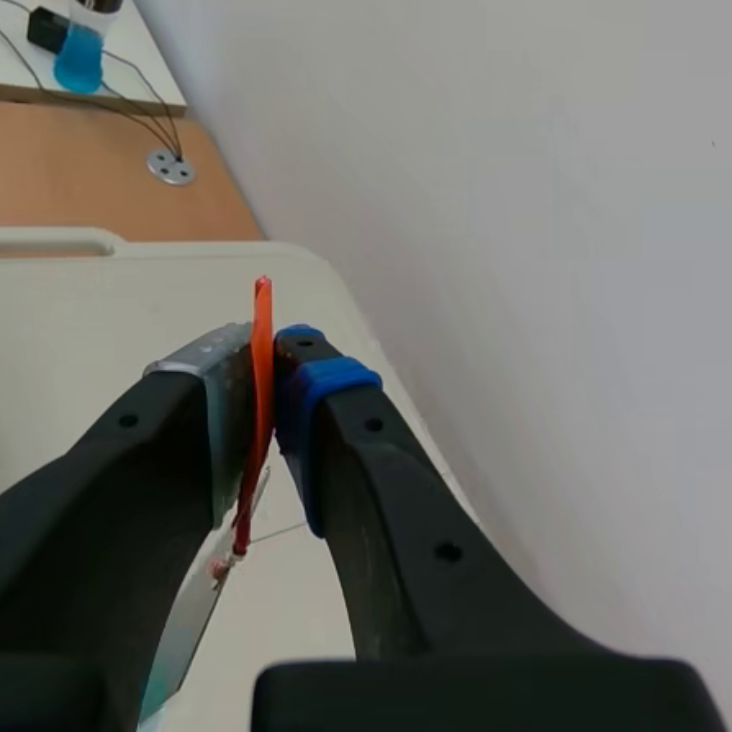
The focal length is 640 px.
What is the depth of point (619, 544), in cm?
60.1
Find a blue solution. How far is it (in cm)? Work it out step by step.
Position in the image: (77, 67)
Endpoints: (78, 25), (78, 92)
Size in pixels = 92 - 25 = 67 px
True size ≈ 9.2 cm
Distance = focal length * true size / size in pixels = 640 * 9.2 / 67 = 87.9 cm
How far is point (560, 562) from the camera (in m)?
0.653
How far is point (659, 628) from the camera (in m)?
0.580
